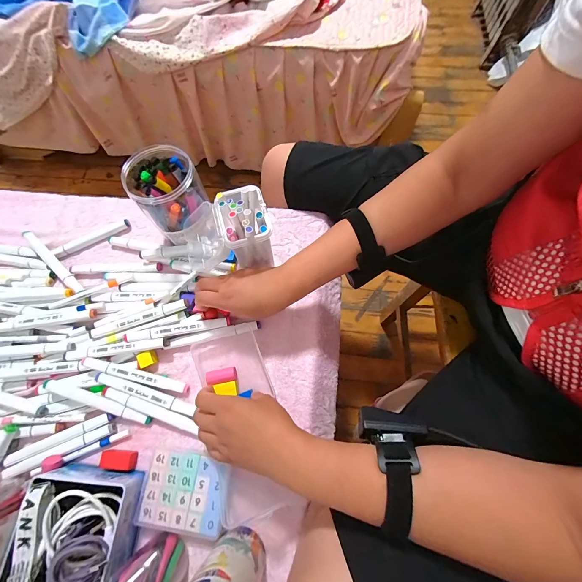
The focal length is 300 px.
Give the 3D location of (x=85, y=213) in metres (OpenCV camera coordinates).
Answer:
(-0.383, -0.146, 0.543)

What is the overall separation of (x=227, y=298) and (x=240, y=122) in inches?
29.73

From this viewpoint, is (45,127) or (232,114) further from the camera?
(45,127)

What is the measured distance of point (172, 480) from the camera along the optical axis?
1.247ft

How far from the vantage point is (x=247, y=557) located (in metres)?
0.321

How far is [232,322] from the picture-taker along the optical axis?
45.3 cm

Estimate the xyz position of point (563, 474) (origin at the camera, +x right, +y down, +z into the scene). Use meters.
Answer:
(0.224, 0.150, 0.248)

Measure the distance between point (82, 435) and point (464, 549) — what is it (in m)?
0.460

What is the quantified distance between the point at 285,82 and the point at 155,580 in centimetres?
103.1

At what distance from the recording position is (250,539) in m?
0.353

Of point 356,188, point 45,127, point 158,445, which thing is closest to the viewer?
point 158,445

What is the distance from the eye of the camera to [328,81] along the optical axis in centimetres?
78.8

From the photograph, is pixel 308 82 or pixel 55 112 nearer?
pixel 308 82

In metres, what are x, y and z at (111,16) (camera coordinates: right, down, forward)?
(-0.469, -0.718, 0.751)

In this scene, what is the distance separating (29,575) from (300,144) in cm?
65.8

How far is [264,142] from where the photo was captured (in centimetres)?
98.6

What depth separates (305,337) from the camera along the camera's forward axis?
1.484 ft

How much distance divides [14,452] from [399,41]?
3.631ft

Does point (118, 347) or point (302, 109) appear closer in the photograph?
point (118, 347)

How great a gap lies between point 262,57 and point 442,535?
0.979m

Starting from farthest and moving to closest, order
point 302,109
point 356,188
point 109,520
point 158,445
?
point 302,109
point 356,188
point 158,445
point 109,520

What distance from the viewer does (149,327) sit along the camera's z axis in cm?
44.4

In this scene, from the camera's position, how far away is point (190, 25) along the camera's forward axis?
0.735 m
